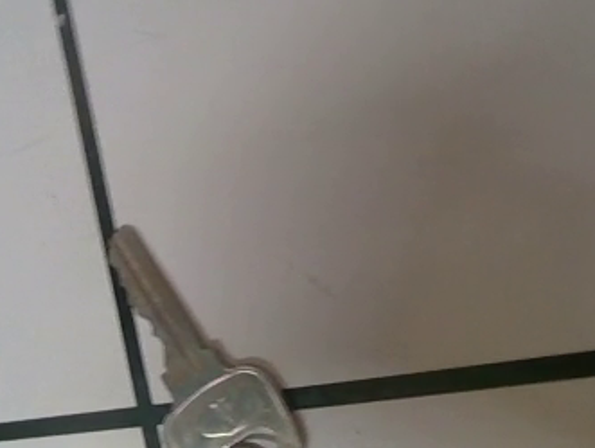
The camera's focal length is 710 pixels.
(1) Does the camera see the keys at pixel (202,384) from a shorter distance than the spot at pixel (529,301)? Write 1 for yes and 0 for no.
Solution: 0
